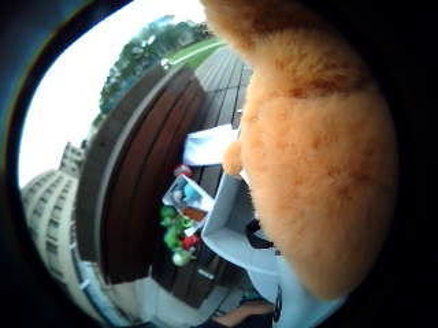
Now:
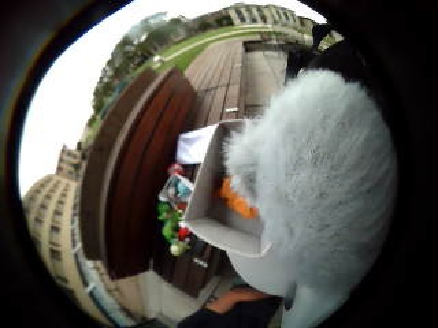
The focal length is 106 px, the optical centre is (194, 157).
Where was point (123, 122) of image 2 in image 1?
[128, 119]
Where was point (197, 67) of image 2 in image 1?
[208, 68]
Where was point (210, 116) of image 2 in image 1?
[220, 117]
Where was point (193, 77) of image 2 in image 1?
[203, 77]
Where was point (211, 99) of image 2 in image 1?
[222, 99]
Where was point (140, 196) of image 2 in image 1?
[142, 198]
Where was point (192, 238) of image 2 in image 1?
[197, 248]
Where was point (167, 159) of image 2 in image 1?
[174, 159]
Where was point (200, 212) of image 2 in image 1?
[221, 222]
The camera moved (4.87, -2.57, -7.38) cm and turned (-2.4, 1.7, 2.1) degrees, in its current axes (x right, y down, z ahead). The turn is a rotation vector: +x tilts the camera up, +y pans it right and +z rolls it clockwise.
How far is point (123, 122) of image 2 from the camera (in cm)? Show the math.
In image 1: (128, 119)
Lens distortion: too large to triangulate
Depth ≈ 96.5 cm
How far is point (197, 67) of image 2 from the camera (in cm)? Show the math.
In image 1: (208, 68)
Lens distortion: too large to triangulate
Depth ≈ 189.9 cm
